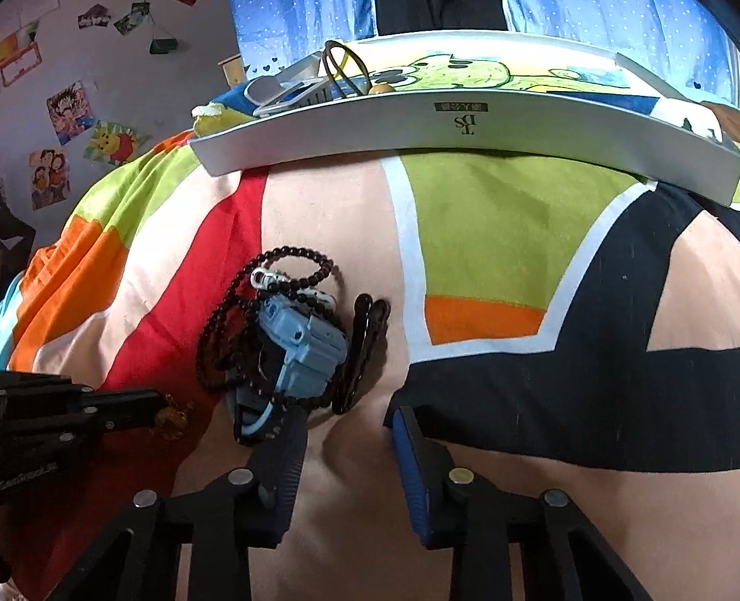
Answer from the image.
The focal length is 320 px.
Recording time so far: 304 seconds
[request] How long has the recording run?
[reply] 304 seconds
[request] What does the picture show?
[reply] A robot gripper reaches toward a blue watch-like item, a black beaded string and a black hair clip on colourful fabric, with a whitish tray behind them.
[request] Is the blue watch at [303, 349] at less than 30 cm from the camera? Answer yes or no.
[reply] yes
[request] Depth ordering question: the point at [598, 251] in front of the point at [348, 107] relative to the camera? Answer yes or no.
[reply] yes
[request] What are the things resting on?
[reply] They are resting on a colourful patterned cloth that looks like bedding.
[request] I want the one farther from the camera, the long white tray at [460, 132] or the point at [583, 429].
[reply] the long white tray at [460, 132]
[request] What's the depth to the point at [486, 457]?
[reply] approx. 10.2 cm
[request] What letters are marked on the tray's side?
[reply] TDS, upside down
